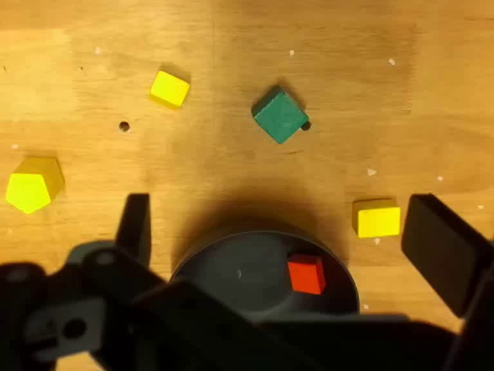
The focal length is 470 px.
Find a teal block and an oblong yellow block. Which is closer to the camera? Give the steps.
Teal block: at (280, 115), depth ≈ 38.5 cm
Oblong yellow block: at (378, 223), depth ≈ 42.5 cm
Comparison: 38.5 < 42.5
Closer: teal block
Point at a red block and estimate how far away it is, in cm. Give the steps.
Position in the image: (307, 275)
Opposite edges: (307, 254), (307, 293)
Size in pixels = 293 - 254 = 39 px
Actual size ≈ 3.7 cm
Distance = focal length × actual size / size in pixels = 470 × 3.7 / 39 = 44.6 cm
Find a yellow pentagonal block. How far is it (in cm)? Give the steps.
Position in the image: (28, 191)
Opposite edges: (14, 208), (56, 157)
Size in pixels = √((56 - 14)² + (208 - 157)²) = 66 px
Actual size ≈ 5.6 cm
Distance = focal length × actual size / size in pixels = 470 × 5.6 / 66 = 39.9 cm
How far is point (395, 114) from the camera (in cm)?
40.7
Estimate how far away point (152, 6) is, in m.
0.382
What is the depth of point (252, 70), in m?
0.398
